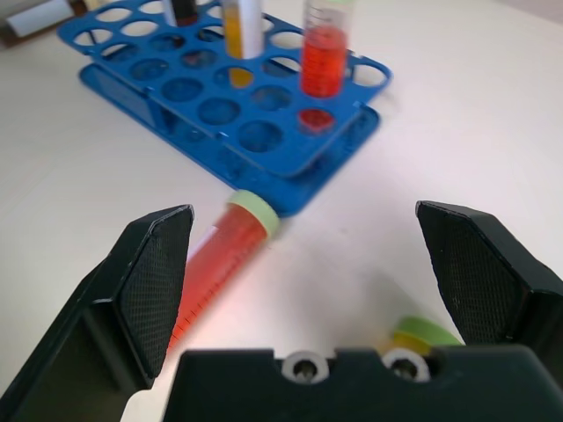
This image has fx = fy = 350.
Q: Check the photo: how much farther is the spot at (135,90) than the spot at (134,248)? (Unit: mm) Digits only.
A: 226
Q: What's nearer the camera in this picture, the spot at (197,15) or the spot at (340,246)?
A: spot at (340,246)
Q: Given 600 mm, is the spot at (306,38) nearer the camera than that? Answer yes or no.
A: yes
Q: Can you estimate how far the spot at (220,105) is from the spot at (197,15)? (Unit: mm) Digits only.
A: 119
Q: Please tell me the depth of the spot at (293,127) as seen from the camera. (Unit: mm) Digits only.
A: 241
